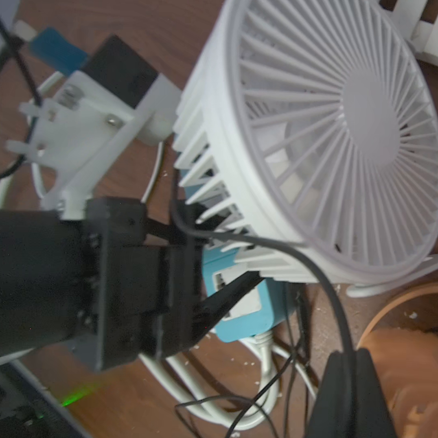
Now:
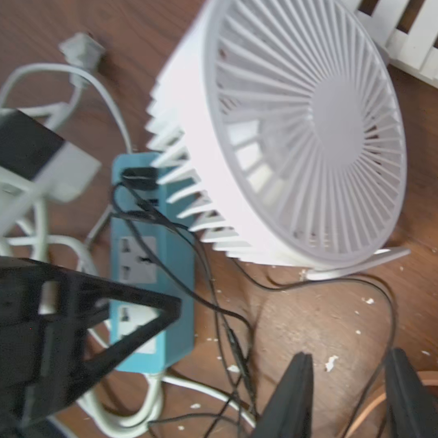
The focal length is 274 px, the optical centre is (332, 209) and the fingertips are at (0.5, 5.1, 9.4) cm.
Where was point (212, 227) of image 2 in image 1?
[244, 245]
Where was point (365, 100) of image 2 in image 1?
[397, 94]
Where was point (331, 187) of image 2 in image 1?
[370, 193]
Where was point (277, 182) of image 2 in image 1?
[310, 193]
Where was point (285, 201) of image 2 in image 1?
[321, 212]
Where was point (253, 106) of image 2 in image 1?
[280, 110]
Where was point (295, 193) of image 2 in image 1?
[331, 203]
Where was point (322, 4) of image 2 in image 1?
out of view
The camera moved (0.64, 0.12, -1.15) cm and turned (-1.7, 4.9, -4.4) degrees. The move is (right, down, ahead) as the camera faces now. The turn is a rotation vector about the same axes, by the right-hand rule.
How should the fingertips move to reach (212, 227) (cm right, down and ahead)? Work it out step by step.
Same point in image 1: (244, 245)
Lens distortion: small
With the camera's turn undone = (244, 245) rotated by (1.7, -4.9, 4.4) degrees = (215, 230)
Shift in x = 215 - 212 = 3 px, too small to triangulate
Depth by eye ~ 12.7 cm
Right of the camera = (x - centre x) * depth / focal length = (212 - 332) * 12.7 / 274 = -5.6 cm
Down from the camera = (y - centre y) * depth / focal length = (227 - 209) * 12.7 / 274 = 0.8 cm
Offset = (right, down, depth) - fingertips = (-5.6, 0.8, 12.7) - (0.5, 5.1, 9.4) = (-6.1, -4.3, 3.3) cm
Between the fingers? no
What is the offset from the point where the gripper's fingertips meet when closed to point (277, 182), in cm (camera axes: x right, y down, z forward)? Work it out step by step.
Same point in image 1: (310, 193)
Lens distortion: small
With the camera's turn undone = (310, 193) rotated by (1.7, -4.9, 4.4) degrees = (288, 182)
Shift in x = 288 - 277 = 11 px
Pixels from centre = 288 - 332 = -44 px
Depth = (focal length * move right - pixels from centre * move ahead) / shift = (274 * 0.64 - (-44) * (-1.15)) / 11 = (175.36 - 50.6) / 11 = 124.76 / 11 = 11.3 cm
Right of the camera = (x - centre x) * depth / focal length = (277 - 332) * 11.3 / 274 = -2.3 cm
Down from the camera = (y - centre y) * depth / focal length = (182 - 209) * 11.3 / 274 = -1.1 cm
Offset = (right, down, depth) - fingertips = (-2.3, -1.1, 11.3) - (0.5, 5.1, 9.4) = (-2.8, -6.2, 1.9) cm
Between the fingers? no
